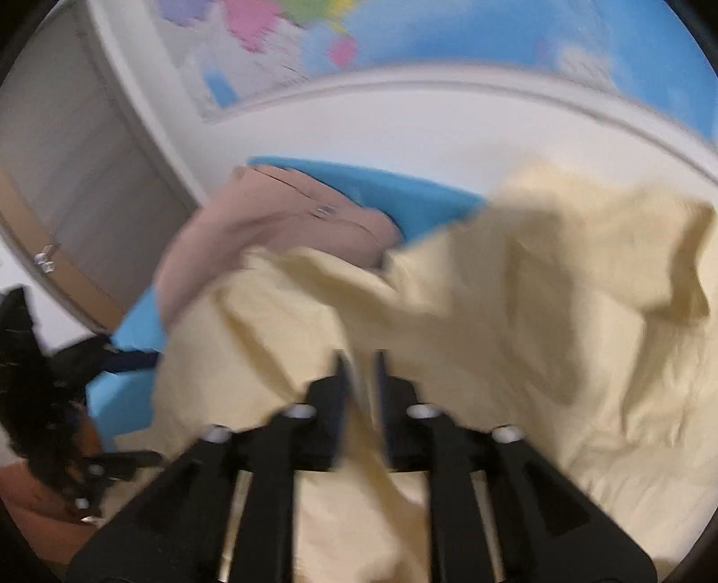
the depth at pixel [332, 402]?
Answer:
~8.4 centimetres
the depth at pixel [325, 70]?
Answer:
~20.7 centimetres
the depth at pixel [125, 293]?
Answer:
~93.3 centimetres
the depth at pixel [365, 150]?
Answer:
~27.7 centimetres
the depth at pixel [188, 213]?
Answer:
~103.9 centimetres
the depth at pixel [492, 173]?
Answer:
~18.9 centimetres
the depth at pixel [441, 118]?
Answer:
~18.1 centimetres
